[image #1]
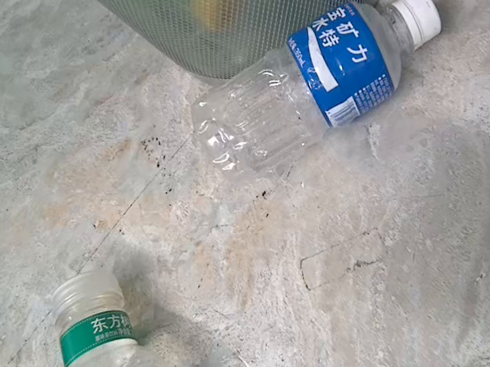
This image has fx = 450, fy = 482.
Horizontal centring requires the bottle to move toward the left.
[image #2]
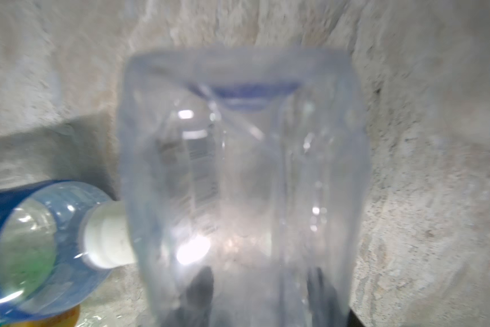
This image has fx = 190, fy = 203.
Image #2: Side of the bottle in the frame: left.
